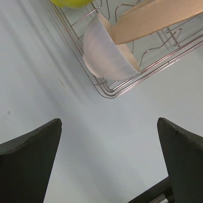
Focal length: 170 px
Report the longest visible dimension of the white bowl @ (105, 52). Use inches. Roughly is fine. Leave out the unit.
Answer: 4
